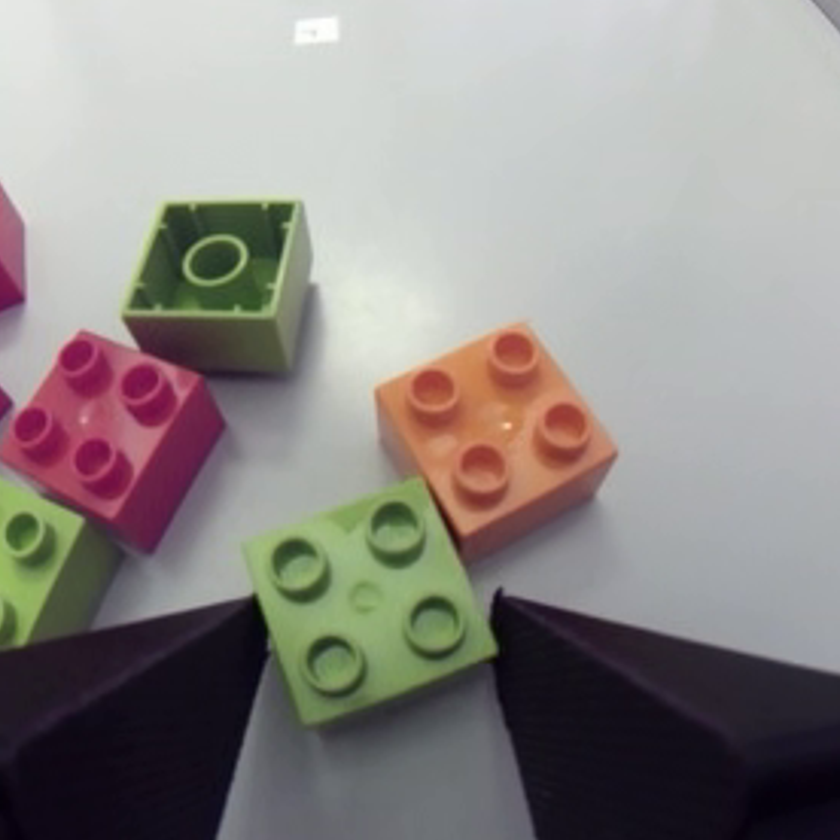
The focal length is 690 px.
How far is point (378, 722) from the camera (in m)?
0.111
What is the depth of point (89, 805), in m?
0.047
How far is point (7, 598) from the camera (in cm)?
10.5
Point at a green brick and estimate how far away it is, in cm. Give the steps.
Position in the image: (381, 631)
Endpoints: (272, 638), (461, 568)
Span in pixels = sqrt((461 - 272)^2 + (638 - 568)^2) = 202 px
Real span: about 3.2 cm
Distance from the camera = focal length * real span / span in pixels = 690 * 3.2 / 202 = 10.9 cm
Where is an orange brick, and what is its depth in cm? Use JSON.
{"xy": [488, 424], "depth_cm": 11.6}
